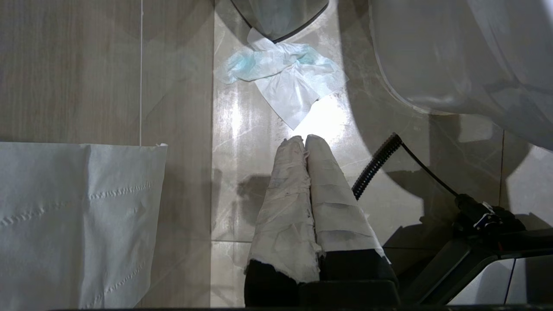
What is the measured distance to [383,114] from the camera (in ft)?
1.947

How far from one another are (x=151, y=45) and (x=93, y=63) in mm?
116

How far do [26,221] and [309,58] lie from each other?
575mm

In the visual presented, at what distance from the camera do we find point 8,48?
177mm

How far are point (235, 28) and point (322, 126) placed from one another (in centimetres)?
28.5

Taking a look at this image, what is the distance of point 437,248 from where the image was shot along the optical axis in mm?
601

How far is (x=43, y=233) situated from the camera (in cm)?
9.5

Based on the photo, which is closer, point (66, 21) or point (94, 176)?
point (94, 176)

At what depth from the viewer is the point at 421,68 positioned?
0.470m

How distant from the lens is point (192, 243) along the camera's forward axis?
1.688ft

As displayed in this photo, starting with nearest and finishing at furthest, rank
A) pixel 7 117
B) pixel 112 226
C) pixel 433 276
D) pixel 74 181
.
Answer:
pixel 74 181, pixel 112 226, pixel 7 117, pixel 433 276

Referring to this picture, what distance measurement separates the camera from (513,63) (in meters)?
0.230

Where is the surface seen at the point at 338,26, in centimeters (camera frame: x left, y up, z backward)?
(-13.2, 28.9, -59.2)

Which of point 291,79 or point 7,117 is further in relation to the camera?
point 291,79

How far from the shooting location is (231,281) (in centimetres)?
62.0

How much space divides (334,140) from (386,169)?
13.0cm

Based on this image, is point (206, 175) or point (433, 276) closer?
point (433, 276)

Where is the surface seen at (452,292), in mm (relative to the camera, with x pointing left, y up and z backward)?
(-227, -170, -353)

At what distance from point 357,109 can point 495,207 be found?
0.318 m

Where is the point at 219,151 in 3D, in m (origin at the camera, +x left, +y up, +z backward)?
(0.126, 0.019, -0.610)

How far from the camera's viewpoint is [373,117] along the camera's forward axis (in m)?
0.595

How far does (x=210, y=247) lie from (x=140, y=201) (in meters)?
0.492

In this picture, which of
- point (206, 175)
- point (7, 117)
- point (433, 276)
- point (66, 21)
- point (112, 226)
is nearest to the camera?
point (112, 226)
